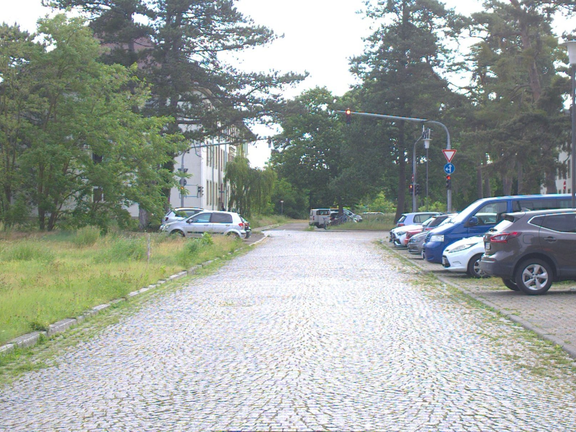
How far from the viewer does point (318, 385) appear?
10.8 meters

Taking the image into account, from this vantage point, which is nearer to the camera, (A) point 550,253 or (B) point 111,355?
(B) point 111,355

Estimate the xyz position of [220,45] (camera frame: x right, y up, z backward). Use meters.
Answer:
(-4.04, 10.04, -73.31)

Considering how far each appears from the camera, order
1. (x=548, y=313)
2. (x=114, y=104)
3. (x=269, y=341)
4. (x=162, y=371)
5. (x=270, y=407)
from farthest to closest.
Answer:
(x=114, y=104) > (x=548, y=313) > (x=269, y=341) > (x=162, y=371) > (x=270, y=407)

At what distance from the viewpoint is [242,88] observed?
73.3 m

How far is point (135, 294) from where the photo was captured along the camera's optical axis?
69.9 feet

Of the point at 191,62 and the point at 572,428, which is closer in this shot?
the point at 572,428

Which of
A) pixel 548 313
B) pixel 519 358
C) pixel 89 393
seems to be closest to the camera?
pixel 89 393

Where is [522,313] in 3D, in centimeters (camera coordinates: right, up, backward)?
(364, -151, -1919)

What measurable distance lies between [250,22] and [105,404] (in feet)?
227

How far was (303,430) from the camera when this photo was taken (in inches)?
338

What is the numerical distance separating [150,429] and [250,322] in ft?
27.5

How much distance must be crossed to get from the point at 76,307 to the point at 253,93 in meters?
58.0

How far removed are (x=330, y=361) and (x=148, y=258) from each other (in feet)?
63.6

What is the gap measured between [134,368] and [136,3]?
196 feet

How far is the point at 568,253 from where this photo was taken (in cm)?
2257

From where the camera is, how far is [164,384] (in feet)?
36.7

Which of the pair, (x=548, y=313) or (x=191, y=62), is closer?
(x=548, y=313)

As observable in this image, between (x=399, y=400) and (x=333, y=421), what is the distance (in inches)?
42.2

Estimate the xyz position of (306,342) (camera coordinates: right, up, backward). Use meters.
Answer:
(0.21, -1.46, -14.32)

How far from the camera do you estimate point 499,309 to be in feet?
66.5

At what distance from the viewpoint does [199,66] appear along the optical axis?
243 ft

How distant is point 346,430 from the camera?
8.50 metres
